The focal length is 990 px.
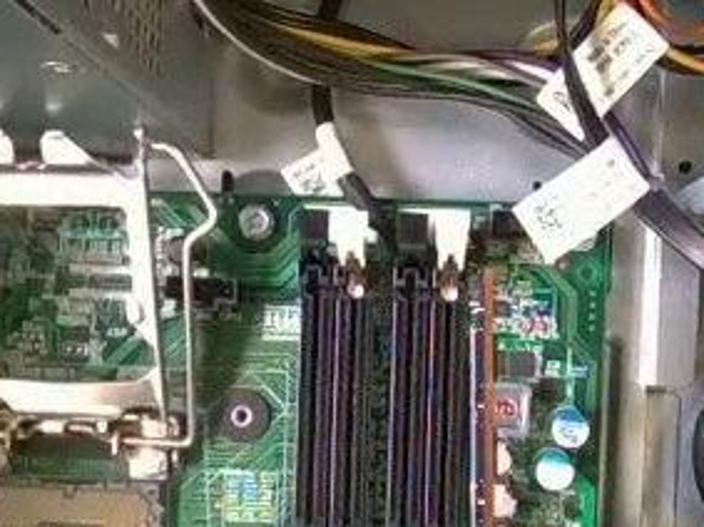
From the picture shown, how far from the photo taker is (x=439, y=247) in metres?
0.20

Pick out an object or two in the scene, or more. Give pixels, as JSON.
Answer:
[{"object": "ram", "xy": [488, 483]}]

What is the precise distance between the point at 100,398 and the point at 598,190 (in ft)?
0.38

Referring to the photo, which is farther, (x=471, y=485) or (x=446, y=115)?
(x=446, y=115)

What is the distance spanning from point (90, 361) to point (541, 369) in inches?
4.00

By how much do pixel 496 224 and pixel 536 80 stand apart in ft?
0.10

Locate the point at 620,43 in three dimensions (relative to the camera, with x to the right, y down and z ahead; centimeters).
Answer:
(5.2, -4.2, 19.1)

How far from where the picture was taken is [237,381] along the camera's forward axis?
0.729 ft

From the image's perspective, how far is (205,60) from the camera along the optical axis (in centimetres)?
23.2

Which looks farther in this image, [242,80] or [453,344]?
[242,80]

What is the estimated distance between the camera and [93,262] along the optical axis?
0.23 m

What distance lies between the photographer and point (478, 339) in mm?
213

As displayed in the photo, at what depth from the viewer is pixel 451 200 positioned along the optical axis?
228 mm

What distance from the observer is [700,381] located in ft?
0.74

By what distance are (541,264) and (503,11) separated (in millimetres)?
62

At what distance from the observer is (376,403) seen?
0.705 feet

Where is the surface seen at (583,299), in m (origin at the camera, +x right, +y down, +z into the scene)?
(0.052, 0.008, 0.218)
